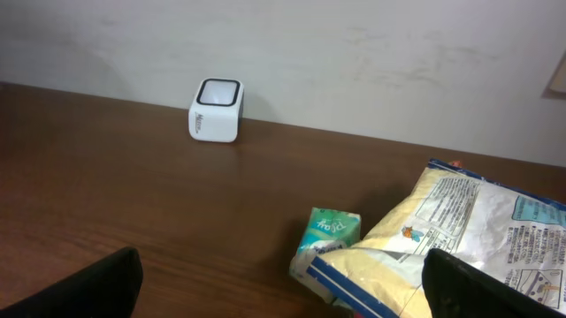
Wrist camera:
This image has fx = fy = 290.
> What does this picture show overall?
A brown surface against a pale wall holds a small white boxy object, a small green and white item and a large crinkled white and yellowish package, with dark gripper fingertips at the lower edges.
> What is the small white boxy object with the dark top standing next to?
It is standing on the brown surface next to the pale wall.
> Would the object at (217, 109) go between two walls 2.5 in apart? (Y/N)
N
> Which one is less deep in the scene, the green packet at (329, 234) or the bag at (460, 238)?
bag
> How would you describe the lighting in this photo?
Somewhat dim and soft
